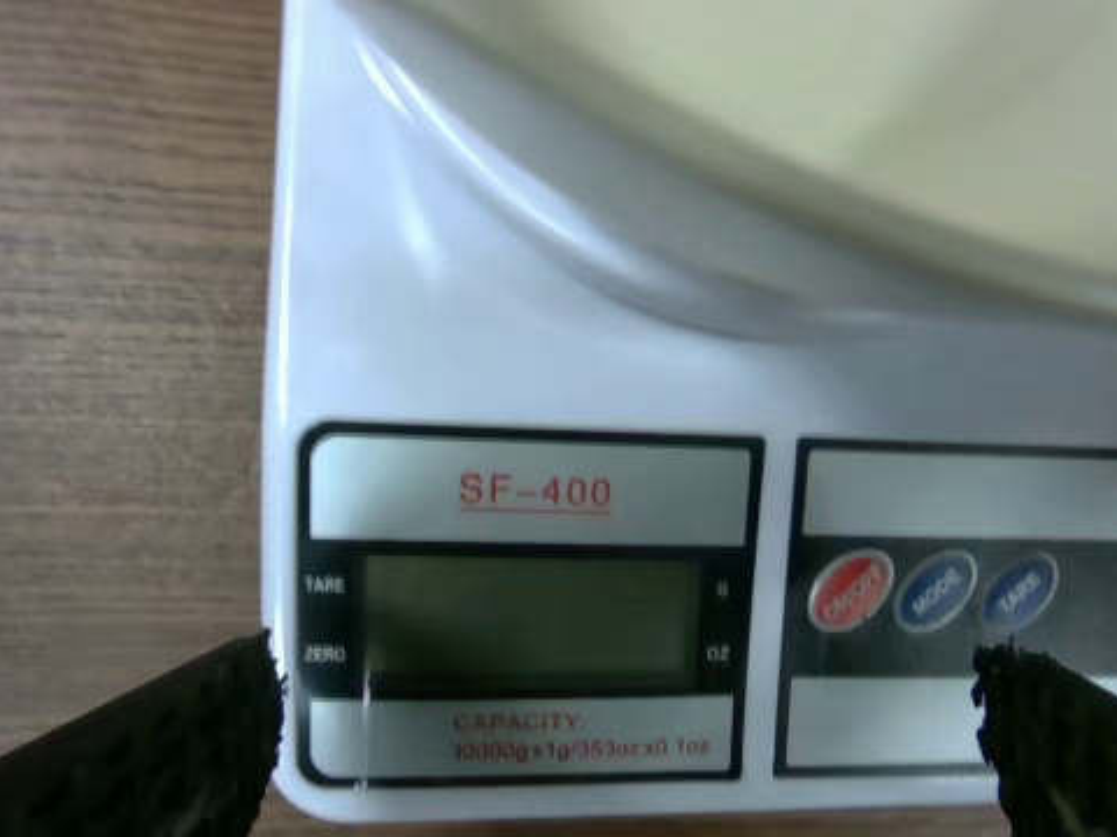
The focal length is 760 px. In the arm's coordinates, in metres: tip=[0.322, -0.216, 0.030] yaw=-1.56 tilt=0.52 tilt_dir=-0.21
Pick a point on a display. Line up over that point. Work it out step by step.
Display: pixel (529, 617)
Spot straight below the gripper: (625, 648)
Gap right in the picture ≈ -0.015 m
Gap up in the picture ≈ 0.005 m
Picture right, in the arm's axes = (cos(yaw), sin(yaw)) = (cos(-1.56), sin(-1.56)) = (0.011, -1.000)
Picture up, in the arm's axes = (-sin(yaw), cos(yaw)) = (1.000, 0.011)
Move = gap right × picture right + gap up × picture up = -0.015 × (0.011, -1.000) + 0.005 × (1.000, 0.011) = (0.005, 0.015) m
New position = tip + move = (0.322, -0.216) + (0.005, 0.015) = (0.327, -0.201) m
Distance to move = √(0.005² + 0.015²) = 0.016 m
Lined up before moving (within 0.02 m)? 0.016 < 0.02, so yes
